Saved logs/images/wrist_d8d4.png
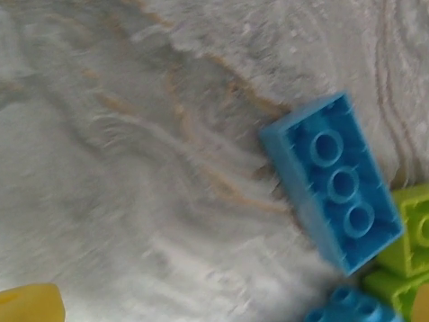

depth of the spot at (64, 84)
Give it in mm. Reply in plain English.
The spot at (64, 84) lies at roughly 126 millimetres from the camera.
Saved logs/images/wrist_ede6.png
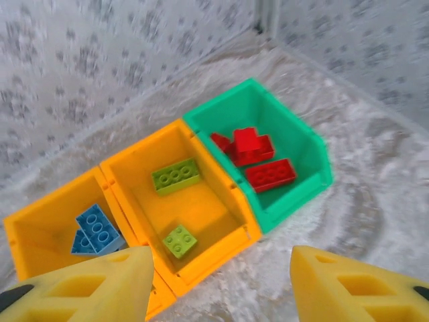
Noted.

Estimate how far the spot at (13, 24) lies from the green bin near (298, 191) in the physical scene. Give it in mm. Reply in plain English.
The vector from the green bin near (298, 191) to the spot at (13, 24) has a length of 394 millimetres.
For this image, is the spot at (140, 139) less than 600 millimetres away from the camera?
Yes
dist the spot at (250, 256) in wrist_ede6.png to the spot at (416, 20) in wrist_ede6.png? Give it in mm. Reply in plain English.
The 3D distance between the spot at (250, 256) in wrist_ede6.png and the spot at (416, 20) in wrist_ede6.png comes to 409 millimetres.
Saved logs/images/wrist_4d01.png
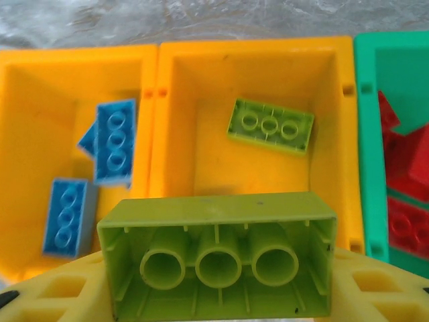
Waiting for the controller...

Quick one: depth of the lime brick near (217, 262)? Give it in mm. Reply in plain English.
The camera is separated from the lime brick near (217, 262) by 79 millimetres.
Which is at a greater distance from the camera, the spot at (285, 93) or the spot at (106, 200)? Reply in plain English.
Checking the spot at (285, 93) against the spot at (106, 200), the farther from the camera turns out to be the spot at (106, 200).
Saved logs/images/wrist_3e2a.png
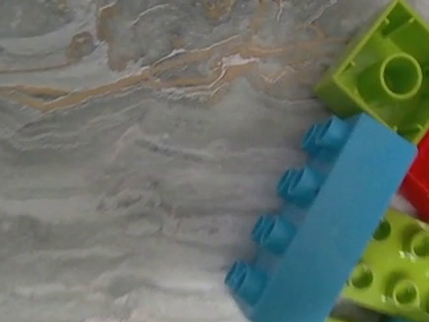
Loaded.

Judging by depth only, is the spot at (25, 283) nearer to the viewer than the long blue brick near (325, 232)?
No
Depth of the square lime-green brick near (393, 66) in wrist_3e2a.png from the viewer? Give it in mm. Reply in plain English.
The square lime-green brick near (393, 66) in wrist_3e2a.png is at a depth of 153 millimetres.
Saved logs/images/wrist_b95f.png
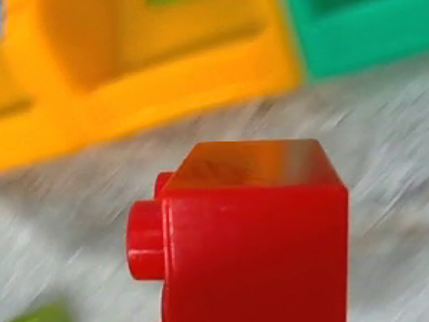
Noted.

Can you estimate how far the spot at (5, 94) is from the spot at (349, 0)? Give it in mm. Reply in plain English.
From the spot at (349, 0) to the spot at (5, 94) it is 221 millimetres.
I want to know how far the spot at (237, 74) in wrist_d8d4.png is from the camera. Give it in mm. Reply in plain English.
From where the picture was taken, the spot at (237, 74) in wrist_d8d4.png is about 142 millimetres away.
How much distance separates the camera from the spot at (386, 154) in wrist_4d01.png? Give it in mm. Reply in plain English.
The camera depth at the spot at (386, 154) in wrist_4d01.png is 191 millimetres.
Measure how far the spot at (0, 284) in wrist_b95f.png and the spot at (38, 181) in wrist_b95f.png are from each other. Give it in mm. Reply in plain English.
The segment joining the spot at (0, 284) in wrist_b95f.png and the spot at (38, 181) in wrist_b95f.png has a length of 63 millimetres.
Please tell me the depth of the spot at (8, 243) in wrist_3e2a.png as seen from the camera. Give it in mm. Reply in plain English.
The picture puts the spot at (8, 243) in wrist_3e2a.png at a depth of 155 millimetres.
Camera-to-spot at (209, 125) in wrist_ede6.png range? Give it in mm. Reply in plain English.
Measured from the camera, the spot at (209, 125) in wrist_ede6.png is 385 millimetres away.
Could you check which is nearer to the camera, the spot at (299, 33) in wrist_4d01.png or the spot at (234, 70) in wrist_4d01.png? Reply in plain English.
In the comparison between the spot at (299, 33) in wrist_4d01.png and the spot at (234, 70) in wrist_4d01.png, the closer to the camera is the spot at (234, 70) in wrist_4d01.png.
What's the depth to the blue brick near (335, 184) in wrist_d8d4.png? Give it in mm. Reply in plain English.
The blue brick near (335, 184) in wrist_d8d4.png appears at a camera distance of 136 millimetres.
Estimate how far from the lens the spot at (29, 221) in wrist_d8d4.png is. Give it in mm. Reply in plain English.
The picture puts the spot at (29, 221) in wrist_d8d4.png at a depth of 124 millimetres.
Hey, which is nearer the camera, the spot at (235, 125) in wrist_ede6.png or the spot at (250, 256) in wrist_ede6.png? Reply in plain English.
Checking the spot at (235, 125) in wrist_ede6.png against the spot at (250, 256) in wrist_ede6.png, the one with less depth is the spot at (250, 256) in wrist_ede6.png.
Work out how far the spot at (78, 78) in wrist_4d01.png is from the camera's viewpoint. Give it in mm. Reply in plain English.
From the lens, the spot at (78, 78) in wrist_4d01.png is about 197 millimetres away.
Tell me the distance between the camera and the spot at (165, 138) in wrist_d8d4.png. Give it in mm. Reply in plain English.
The distance between the lens and the spot at (165, 138) in wrist_d8d4.png is 136 millimetres.
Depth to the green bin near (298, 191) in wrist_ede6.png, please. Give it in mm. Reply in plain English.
The distance from the camera to the green bin near (298, 191) in wrist_ede6.png comes out to 327 millimetres.
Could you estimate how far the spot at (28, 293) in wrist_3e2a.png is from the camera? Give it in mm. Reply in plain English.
The spot at (28, 293) in wrist_3e2a.png has a depth from the camera of 155 millimetres.
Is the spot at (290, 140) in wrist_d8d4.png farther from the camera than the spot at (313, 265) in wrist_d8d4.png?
No
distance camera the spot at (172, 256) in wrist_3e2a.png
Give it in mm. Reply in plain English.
The distance from the camera to the spot at (172, 256) in wrist_3e2a.png is 160 millimetres.
